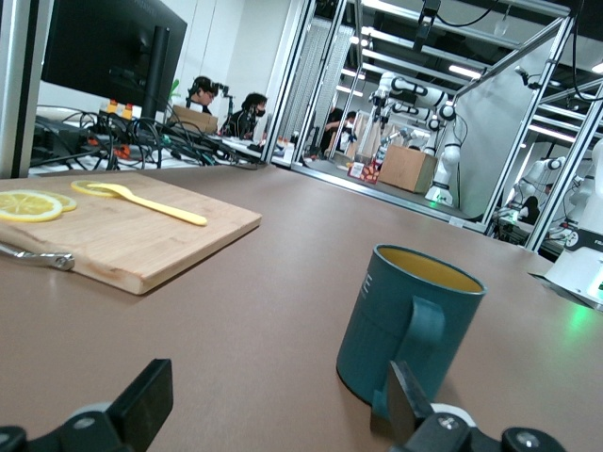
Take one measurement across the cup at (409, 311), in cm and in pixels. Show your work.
Physical span: about 11.8 cm
Opposite edges: (366, 401), (436, 258)
Span in the image = sqrt((436 - 366)^2 + (401 - 258)^2) = 159 px
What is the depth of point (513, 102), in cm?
232.7
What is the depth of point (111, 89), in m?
0.975
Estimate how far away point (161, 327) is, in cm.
25.7
